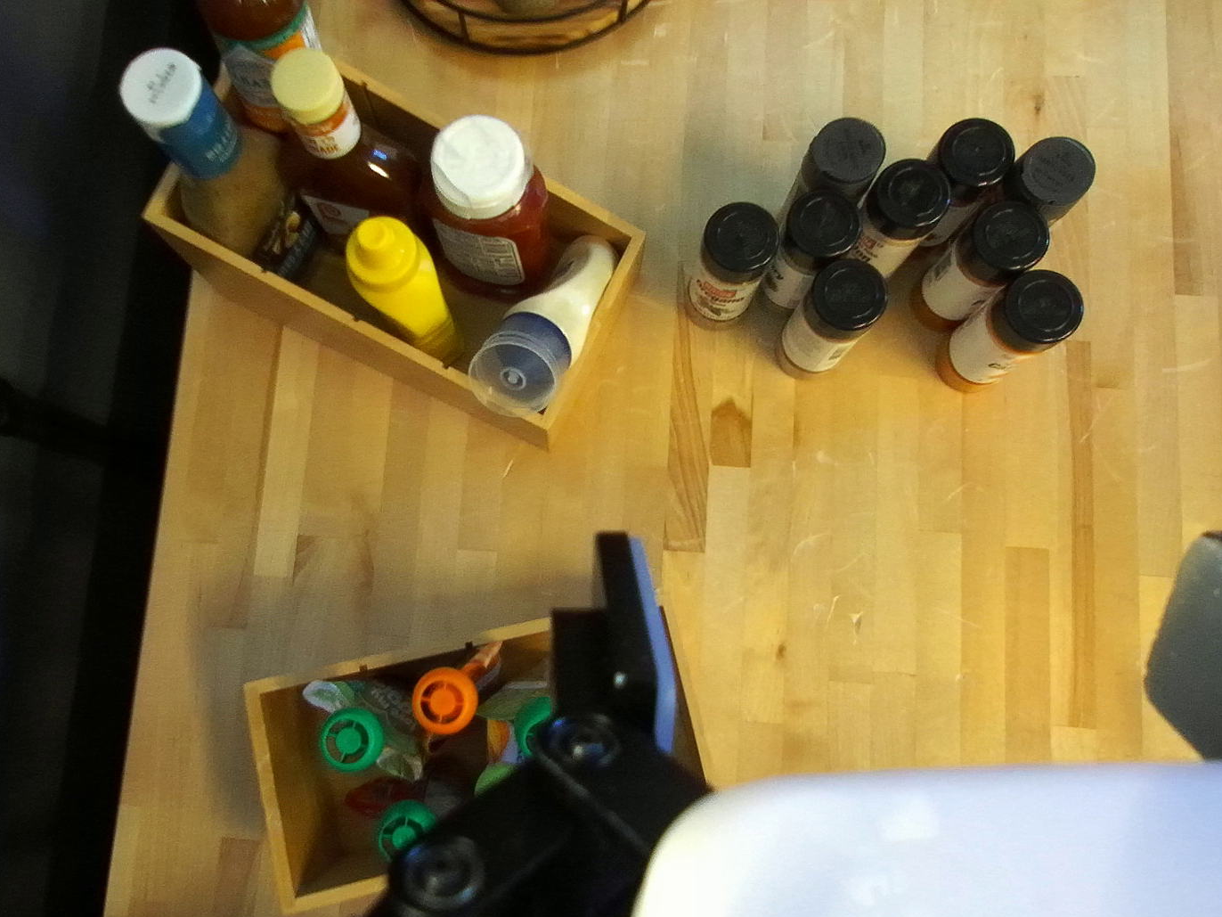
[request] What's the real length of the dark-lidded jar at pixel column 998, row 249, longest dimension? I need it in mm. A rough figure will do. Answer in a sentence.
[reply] In real life, the dark-lidded jar at pixel column 998, row 249 is about 101 millimetres long.
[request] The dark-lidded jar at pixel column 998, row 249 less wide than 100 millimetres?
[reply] Yep
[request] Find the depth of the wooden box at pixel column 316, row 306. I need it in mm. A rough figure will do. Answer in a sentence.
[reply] The distance from the camera to the wooden box at pixel column 316, row 306 is 572 millimetres.
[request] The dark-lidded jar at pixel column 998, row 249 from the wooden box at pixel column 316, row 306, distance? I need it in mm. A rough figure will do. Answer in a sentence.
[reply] Going straight from the dark-lidded jar at pixel column 998, row 249 to the wooden box at pixel column 316, row 306 covers 403 millimetres.
